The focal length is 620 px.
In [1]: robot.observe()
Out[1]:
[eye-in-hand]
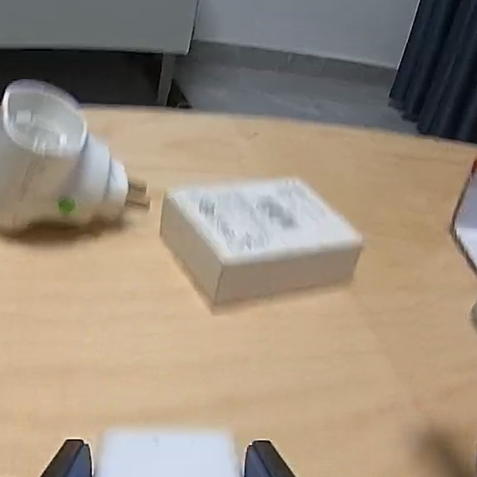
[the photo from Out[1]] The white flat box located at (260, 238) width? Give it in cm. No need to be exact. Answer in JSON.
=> {"result_cm": 8}
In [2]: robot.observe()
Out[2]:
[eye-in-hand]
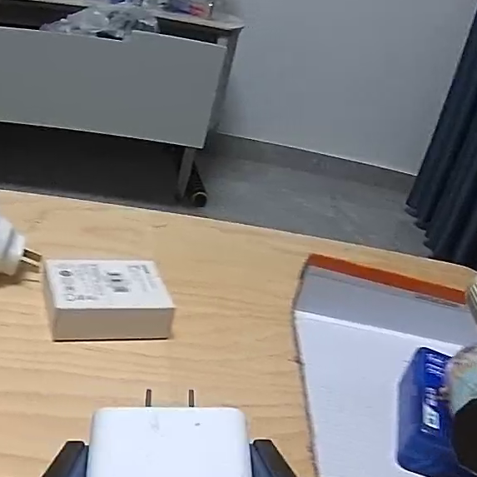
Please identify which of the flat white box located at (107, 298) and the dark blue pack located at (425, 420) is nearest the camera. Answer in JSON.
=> {"result": "dark blue pack"}
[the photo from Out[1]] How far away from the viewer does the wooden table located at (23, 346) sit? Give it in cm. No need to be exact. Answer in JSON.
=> {"result_cm": 21}
